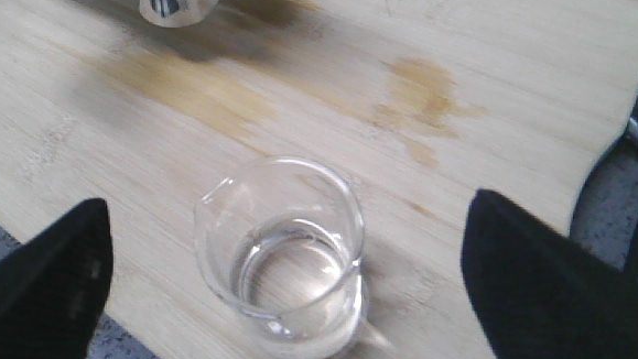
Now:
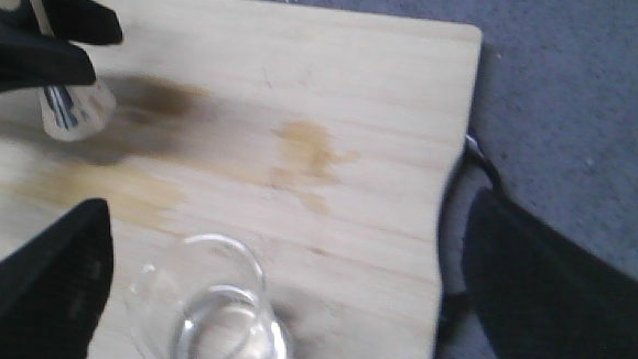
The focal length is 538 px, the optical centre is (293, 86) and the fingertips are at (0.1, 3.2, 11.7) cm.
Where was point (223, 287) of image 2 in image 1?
[303, 220]
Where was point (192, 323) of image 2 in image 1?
[259, 249]
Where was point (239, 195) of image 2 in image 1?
[334, 125]
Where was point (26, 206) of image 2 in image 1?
[106, 86]
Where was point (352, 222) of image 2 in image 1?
[463, 185]
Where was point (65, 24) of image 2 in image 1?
out of view
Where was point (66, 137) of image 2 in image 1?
[160, 22]
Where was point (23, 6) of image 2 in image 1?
out of view
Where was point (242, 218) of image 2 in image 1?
[335, 151]
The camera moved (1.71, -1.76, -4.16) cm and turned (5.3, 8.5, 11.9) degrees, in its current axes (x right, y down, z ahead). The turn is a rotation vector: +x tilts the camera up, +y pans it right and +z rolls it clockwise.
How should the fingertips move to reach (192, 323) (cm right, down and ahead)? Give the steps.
In image 1: (259, 249)
Lens distortion: small
With the camera's turn undone = (259, 249) rotated by (-5.3, -8.5, -11.9) degrees = (217, 320)
Parallax in x = 217 − 192 = 25 px
Pixels from centre = 217 − 293 = -76 px
Depth = (focal length × move right − pixels from centre × move ahead) / parallax = (538 × 1.71 − (-76) × (-4.16)) / 25 = (919.98 − 316.16) / 25 = 603.82 / 25 = 24.2 cm
Right of the camera = (x − centre x) × depth / focal length = (192 − 293) × 24.2 / 538 = -4.5 cm
Down from the camera = (y − centre y) × depth / focal length = (323 − 86) × 24.2 / 538 = 10.7 cm
From the fingertips = (right, down, depth) − fingertips = (-4.5, 10.7, 24.2) − (0.1, 3.2, 11.7) = (-4.6, 7.5, 12.5) cm
Between the fingers? no
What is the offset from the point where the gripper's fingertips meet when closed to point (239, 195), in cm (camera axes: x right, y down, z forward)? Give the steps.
In image 1: (334, 125)
Lens distortion: small
With the camera's turn undone = (334, 125) rotated by (-5.3, -8.5, -11.9) degrees = (267, 174)
Parallax in x = 267 − 239 = 28 px
Pixels from centre = 267 − 293 = -26 px
Depth = (focal length × move right − pixels from centre × move ahead) / parallax = (538 × 1.71 − (-26) × (-4.16)) / 28 = (919.98 − 108.16) / 28 = 811.82 / 28 = 29.0 cm
Right of the camera = (x − centre x) × depth / focal length = (239 − 293) × 29.0 / 538 = -2.9 cm
Down from the camera = (y − centre y) × depth / focal length = (195 − 86) × 29.0 / 538 = 5.9 cm
From the fingertips = (right, down, depth) − fingertips = (-2.9, 5.9, 29.0) − (0.1, 3.2, 11.7) = (-3.0, 2.7, 17.3) cm
Between the fingers? no
